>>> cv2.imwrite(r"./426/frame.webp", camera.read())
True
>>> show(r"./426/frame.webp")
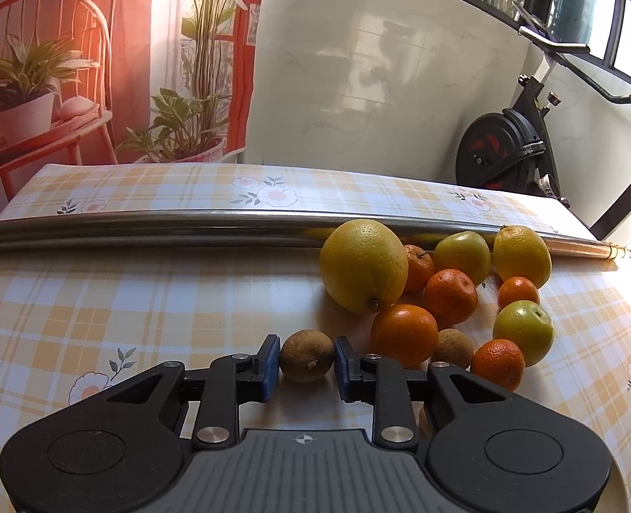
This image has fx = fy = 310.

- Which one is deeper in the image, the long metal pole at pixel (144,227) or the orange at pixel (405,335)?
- The long metal pole
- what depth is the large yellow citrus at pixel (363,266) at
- Approx. 168 millimeters
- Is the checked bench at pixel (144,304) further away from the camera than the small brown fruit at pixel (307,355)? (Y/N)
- Y
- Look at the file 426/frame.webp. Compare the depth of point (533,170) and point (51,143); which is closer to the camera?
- Point (51,143)
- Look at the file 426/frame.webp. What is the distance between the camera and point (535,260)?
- Approx. 217 millimeters
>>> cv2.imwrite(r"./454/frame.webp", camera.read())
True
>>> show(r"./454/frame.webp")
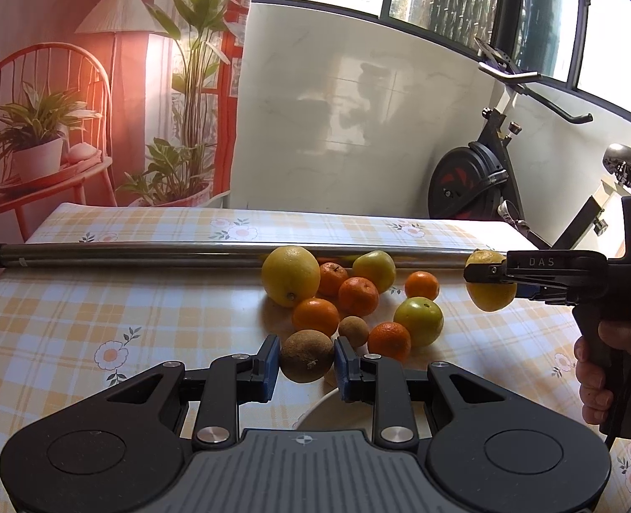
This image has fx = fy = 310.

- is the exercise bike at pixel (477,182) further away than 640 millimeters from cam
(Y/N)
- Y
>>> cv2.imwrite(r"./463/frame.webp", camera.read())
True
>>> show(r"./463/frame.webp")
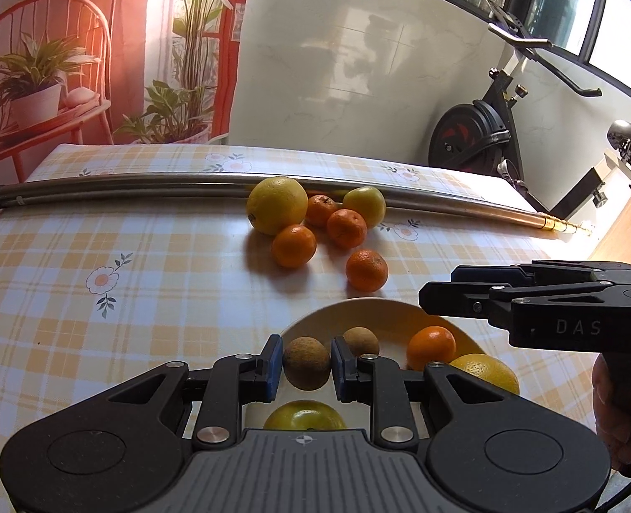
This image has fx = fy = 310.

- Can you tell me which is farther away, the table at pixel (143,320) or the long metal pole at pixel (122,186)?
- The long metal pole
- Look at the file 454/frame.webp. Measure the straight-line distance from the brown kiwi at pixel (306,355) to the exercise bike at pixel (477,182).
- Approx. 1279 millimeters
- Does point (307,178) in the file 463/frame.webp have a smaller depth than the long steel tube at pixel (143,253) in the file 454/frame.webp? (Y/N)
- N
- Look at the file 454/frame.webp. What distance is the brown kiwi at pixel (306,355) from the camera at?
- Approx. 133 millimeters
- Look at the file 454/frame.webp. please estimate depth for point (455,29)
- Approx. 1283 millimeters
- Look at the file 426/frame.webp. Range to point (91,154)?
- Approx. 575 millimeters
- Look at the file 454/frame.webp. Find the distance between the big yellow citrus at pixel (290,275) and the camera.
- Approx. 266 millimeters
